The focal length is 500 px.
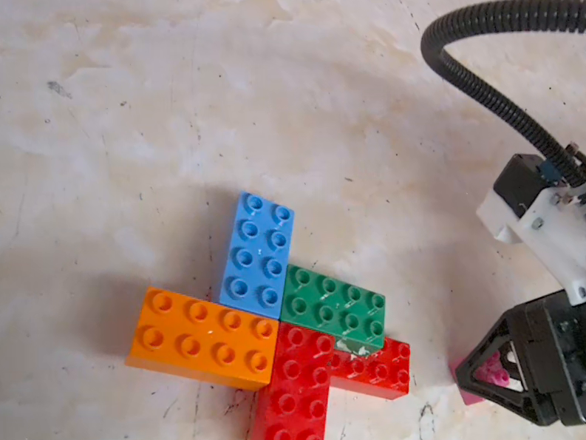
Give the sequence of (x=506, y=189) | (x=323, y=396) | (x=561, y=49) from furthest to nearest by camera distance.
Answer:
1. (x=561, y=49)
2. (x=506, y=189)
3. (x=323, y=396)

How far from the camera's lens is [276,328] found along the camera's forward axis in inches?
10.09

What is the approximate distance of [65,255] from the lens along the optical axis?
0.896 ft

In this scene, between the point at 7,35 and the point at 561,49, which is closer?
the point at 7,35

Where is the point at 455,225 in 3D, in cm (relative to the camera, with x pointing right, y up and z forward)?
(13.6, -0.5, 40.1)

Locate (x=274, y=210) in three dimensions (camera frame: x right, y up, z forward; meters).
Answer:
(-0.008, 0.004, 0.285)

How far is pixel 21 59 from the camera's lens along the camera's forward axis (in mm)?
311

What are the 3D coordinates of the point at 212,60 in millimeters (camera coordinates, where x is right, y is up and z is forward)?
(-50, 98, 367)

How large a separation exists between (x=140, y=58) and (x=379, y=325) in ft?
0.697

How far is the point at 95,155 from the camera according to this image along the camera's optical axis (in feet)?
0.993

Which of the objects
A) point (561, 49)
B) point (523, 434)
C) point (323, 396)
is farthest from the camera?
point (561, 49)

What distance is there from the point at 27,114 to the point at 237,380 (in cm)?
17.1

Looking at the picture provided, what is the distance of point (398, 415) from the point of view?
0.304 m

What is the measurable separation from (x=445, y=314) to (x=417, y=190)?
0.099 m

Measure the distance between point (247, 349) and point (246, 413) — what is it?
4.7cm

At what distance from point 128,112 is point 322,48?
17.0cm

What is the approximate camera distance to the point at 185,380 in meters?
0.267

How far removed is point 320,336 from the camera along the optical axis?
0.867 ft

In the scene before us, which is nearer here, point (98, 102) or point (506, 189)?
point (506, 189)

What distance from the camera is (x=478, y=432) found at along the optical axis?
0.323 meters

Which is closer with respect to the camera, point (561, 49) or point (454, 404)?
point (454, 404)

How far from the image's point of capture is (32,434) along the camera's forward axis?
233 millimetres

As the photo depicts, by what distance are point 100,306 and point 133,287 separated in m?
0.018
